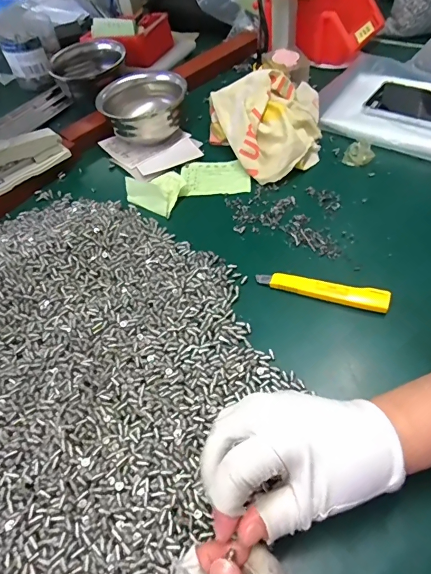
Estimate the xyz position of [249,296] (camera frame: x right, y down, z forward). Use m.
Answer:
(0.035, 0.010, 0.417)

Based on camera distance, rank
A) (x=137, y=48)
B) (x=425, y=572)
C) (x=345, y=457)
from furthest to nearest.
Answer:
(x=137, y=48) > (x=425, y=572) > (x=345, y=457)

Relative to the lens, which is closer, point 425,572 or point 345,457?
point 345,457

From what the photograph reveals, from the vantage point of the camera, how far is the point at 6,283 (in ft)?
1.384

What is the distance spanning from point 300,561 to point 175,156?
0.481m

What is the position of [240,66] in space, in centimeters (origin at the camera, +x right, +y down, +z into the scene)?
(4.3, -38.0, 69.6)

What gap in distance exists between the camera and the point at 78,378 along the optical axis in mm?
369

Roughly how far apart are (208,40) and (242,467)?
0.792 m

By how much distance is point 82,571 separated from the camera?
0.276 meters

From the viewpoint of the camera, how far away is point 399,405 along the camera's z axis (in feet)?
0.877

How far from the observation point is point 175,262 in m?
0.444

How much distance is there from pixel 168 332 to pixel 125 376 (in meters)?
0.057

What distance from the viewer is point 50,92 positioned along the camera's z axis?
707mm

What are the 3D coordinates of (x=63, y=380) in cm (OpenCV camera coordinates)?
(-14.0, 8.6, 37.1)

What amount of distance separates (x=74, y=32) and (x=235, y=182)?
21.16 inches

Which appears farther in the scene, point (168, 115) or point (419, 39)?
point (419, 39)

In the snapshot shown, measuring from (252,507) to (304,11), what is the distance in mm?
673

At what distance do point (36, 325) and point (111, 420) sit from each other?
5.26 inches

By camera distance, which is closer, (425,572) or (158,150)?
(425,572)

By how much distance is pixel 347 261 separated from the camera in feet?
1.407

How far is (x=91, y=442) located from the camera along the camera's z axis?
13.16 inches

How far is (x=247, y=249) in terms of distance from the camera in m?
0.452

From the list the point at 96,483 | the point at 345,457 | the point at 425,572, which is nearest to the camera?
the point at 345,457
